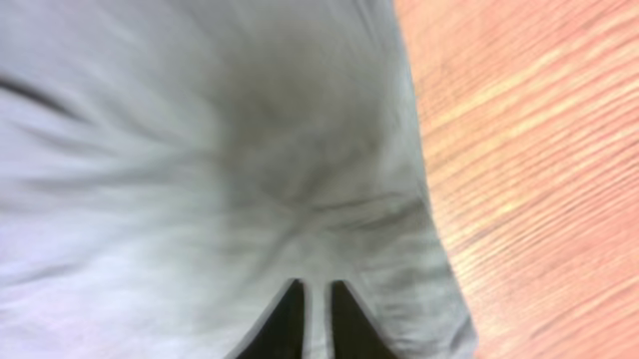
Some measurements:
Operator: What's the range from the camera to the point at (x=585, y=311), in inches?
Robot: 7.7
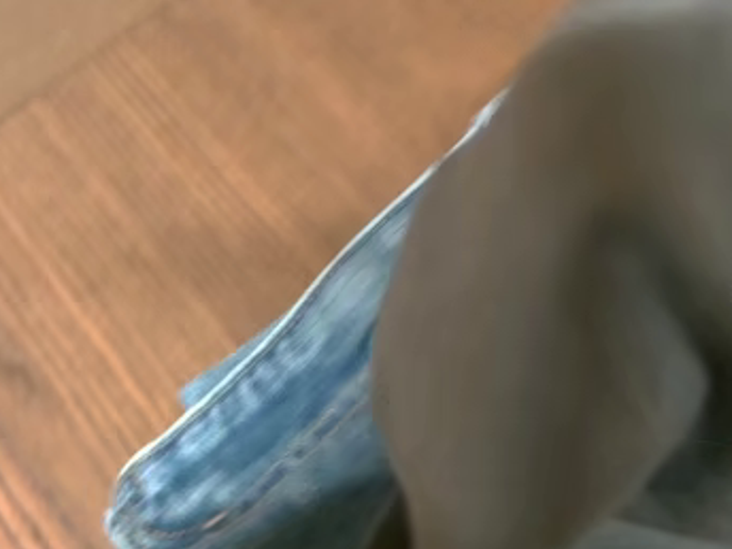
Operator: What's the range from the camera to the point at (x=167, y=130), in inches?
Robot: 11.4
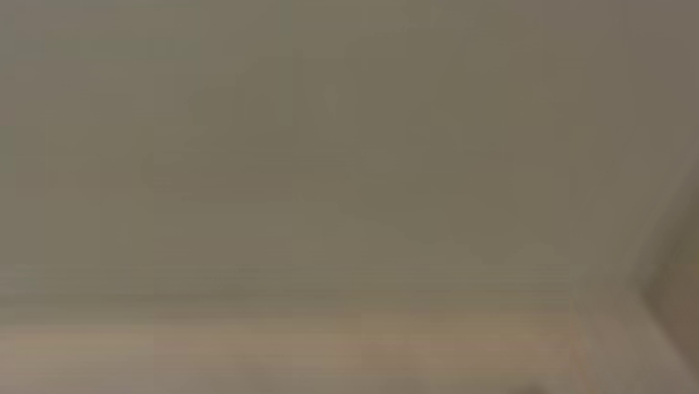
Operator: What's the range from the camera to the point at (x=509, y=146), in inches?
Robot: 23.0
